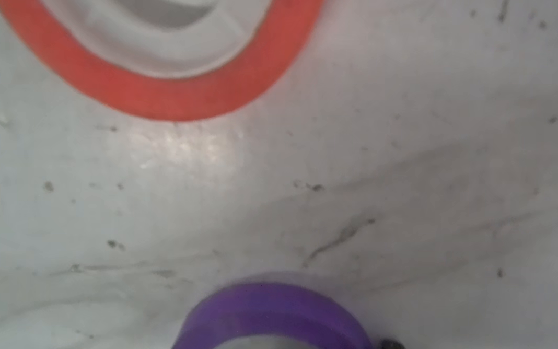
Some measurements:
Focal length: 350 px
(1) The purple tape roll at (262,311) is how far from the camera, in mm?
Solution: 83 mm
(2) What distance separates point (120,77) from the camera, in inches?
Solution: 2.8 in
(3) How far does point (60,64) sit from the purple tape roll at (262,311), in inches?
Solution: 2.4 in
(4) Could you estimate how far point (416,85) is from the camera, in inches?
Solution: 2.4 in
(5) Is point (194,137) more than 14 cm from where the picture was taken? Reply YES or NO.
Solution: NO
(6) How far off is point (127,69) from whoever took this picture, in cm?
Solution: 7.1 cm
